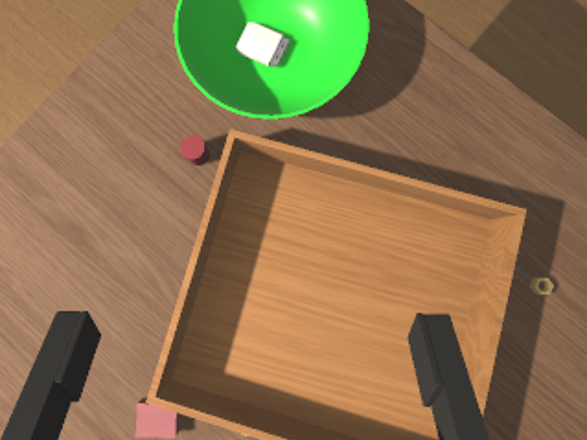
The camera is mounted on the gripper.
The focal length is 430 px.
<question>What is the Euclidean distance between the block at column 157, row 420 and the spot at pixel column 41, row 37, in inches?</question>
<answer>52.6in</answer>
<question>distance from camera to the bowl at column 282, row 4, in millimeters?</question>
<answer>444mm</answer>
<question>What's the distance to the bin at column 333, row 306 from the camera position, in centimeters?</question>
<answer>42.9cm</answer>
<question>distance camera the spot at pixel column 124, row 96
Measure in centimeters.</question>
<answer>44.3cm</answer>
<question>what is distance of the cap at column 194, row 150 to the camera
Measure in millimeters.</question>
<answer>409mm</answer>
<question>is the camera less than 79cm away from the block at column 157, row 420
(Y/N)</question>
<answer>Y</answer>
